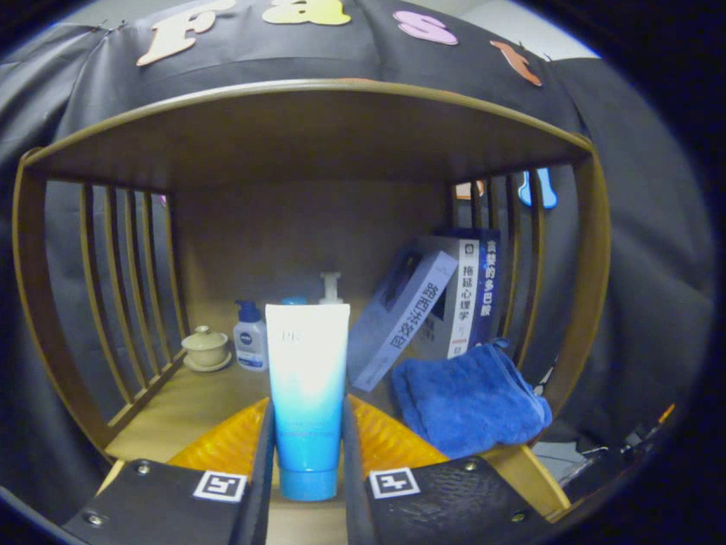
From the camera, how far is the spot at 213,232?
That's 47.0cm.
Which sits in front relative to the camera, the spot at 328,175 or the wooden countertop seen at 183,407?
Pretty sure it's the wooden countertop seen at 183,407.
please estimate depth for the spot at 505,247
That's 37.6cm.
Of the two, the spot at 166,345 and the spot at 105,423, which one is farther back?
The spot at 166,345 is further.
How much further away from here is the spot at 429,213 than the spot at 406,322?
Looks like 16.2cm.
